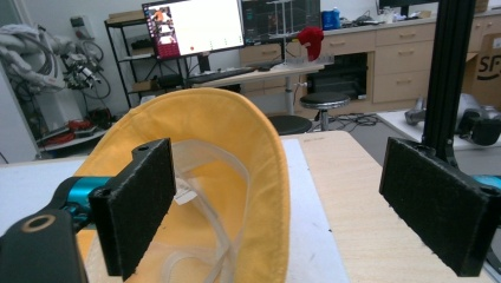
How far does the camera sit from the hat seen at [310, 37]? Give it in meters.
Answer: 1.537 m
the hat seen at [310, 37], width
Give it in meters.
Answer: 0.114 m
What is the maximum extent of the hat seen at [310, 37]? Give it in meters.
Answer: 0.184 m
